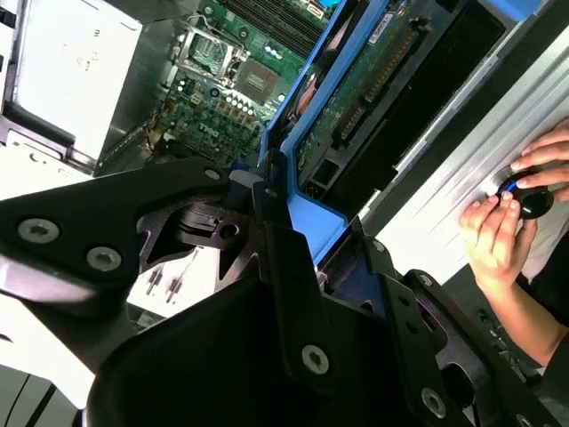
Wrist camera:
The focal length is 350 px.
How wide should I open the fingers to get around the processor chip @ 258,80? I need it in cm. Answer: Just about 4.2 cm.
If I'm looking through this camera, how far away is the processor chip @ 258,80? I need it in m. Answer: I'd estimate 0.413 m.
